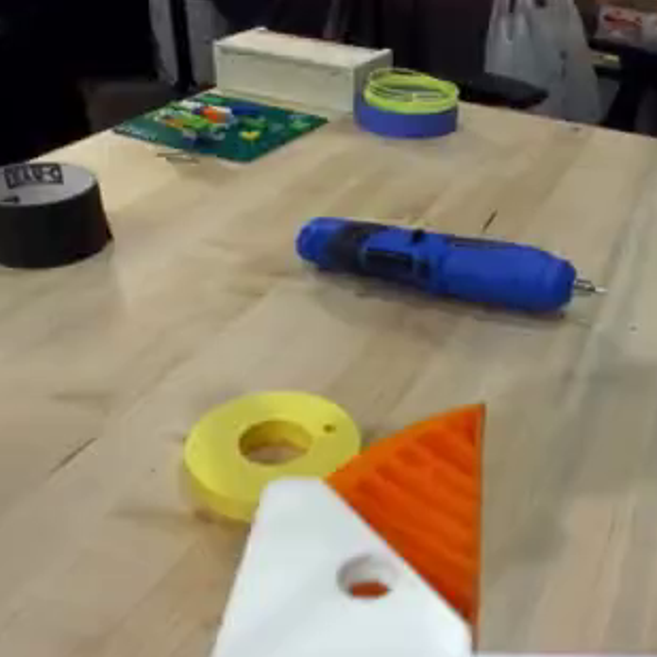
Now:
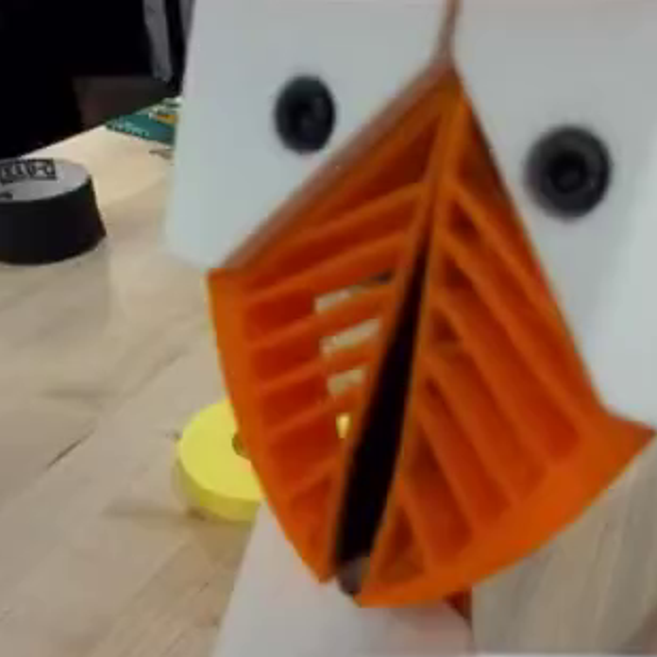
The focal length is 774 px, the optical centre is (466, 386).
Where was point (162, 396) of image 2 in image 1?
[169, 398]
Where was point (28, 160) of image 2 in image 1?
[35, 164]
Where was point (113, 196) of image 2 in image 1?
[120, 200]
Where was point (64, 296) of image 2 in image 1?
[71, 299]
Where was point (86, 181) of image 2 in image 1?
[92, 185]
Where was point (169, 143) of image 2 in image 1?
[175, 147]
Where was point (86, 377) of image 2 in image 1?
[93, 380]
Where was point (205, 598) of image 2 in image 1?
[211, 599]
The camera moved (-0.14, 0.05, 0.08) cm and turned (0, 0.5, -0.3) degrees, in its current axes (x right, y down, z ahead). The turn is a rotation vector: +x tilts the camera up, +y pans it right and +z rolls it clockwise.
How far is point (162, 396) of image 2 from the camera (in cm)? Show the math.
Match in image 1: (169, 398)
Lens distortion: small
Without the rotation = (169, 398) rotated by (0, -0.5, 0.3) degrees = (161, 396)
Shift in x = 161 − 162 = -1 px, too small to triangulate
Depth ≈ 44.8 cm
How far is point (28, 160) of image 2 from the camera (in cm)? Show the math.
Match in image 1: (35, 164)
Lens distortion: small
Without the rotation = (35, 164) rotated by (0, -0.5, 0.3) degrees = (27, 161)
Shift in x = 27 − 28 = -1 px, too small to triangulate
Depth ≈ 59.2 cm
